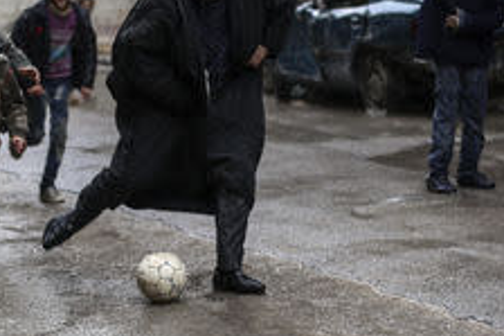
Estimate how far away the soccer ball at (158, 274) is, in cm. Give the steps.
Opposite edges: (135, 277), (188, 277)
Actual span ≈ 24.5 cm
Span in the image = 188 − 135 = 53 px
Focal length ≈ 1380 px
Distance from the camera = focal length × actual span / span in the image = 1380 × 24.5 / 53 = 637.9 cm
